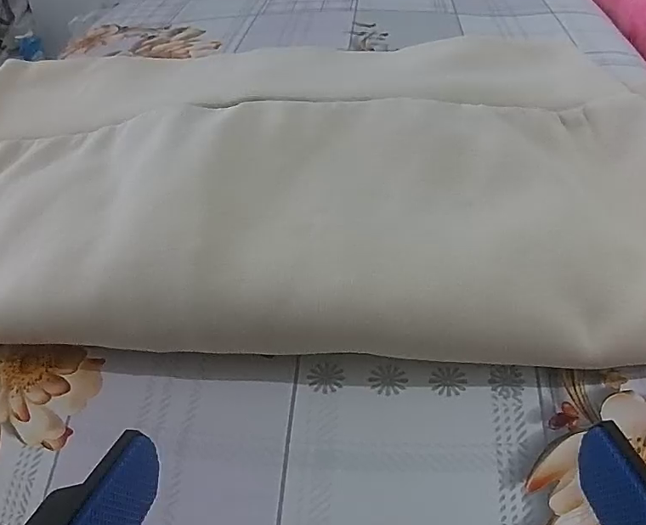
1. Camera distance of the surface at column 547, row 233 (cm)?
21.1 cm
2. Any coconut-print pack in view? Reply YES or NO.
NO
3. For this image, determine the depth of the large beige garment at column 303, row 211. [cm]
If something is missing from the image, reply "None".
21.9 cm
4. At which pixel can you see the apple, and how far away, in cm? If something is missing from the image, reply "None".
None
